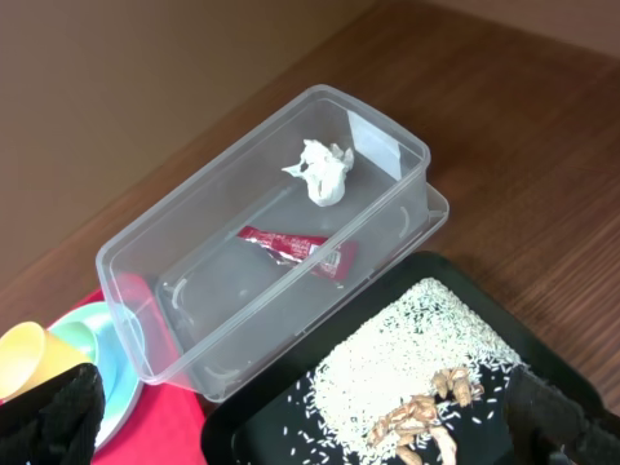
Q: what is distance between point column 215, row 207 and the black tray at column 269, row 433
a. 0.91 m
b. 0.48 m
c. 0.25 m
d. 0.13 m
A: c
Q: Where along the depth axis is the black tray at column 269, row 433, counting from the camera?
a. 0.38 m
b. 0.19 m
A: a
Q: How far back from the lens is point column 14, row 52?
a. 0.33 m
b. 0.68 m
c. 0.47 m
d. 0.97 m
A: c
